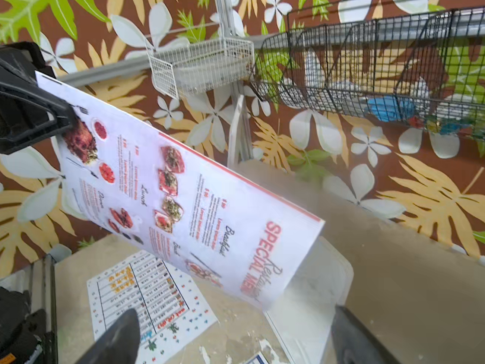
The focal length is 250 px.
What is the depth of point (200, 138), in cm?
91.0
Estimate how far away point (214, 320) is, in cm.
47.5
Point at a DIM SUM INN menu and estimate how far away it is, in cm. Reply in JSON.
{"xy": [144, 186], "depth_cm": 18.7}
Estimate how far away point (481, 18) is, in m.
0.341
